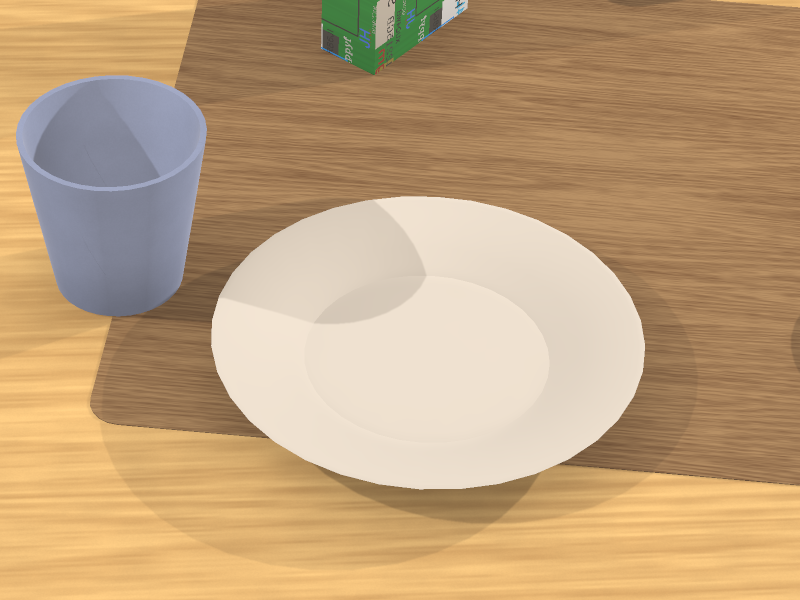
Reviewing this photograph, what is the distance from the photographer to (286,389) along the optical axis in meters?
1.125

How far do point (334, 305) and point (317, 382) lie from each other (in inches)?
2.19

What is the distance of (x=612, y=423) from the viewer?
1.102 metres

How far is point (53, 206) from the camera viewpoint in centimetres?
112.4

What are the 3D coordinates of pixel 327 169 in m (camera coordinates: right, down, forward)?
(-0.038, -0.069, 1.265)

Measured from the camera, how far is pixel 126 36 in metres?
1.350

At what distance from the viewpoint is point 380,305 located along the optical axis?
3.871ft

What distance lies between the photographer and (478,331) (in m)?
1.168

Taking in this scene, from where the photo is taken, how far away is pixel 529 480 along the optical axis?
1.100 meters

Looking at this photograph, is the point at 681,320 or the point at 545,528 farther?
the point at 681,320

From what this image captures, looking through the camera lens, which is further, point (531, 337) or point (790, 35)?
point (790, 35)

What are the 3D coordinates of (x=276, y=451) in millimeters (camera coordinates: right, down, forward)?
(-57, 70, 1108)

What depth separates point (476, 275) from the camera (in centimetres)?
119.7

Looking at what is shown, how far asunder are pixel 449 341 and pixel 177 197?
0.149m

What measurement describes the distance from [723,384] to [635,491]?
87mm

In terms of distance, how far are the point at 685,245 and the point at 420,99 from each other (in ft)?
0.589

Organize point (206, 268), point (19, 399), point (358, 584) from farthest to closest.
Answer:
1. point (206, 268)
2. point (19, 399)
3. point (358, 584)
